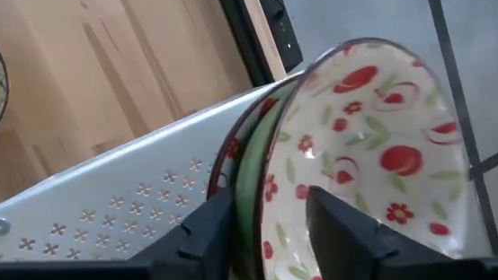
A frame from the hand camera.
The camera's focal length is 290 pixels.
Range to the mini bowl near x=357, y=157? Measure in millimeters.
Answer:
Approximately 153 mm.
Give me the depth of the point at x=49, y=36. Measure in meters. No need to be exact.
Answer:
Close to 0.28 m.
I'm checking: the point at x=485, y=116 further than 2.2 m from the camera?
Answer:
nope
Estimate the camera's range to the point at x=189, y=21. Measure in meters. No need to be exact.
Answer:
0.31 m, roughly.
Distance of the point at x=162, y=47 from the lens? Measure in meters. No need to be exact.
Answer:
It's roughly 0.31 m from the lens.
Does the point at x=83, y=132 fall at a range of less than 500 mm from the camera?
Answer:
yep
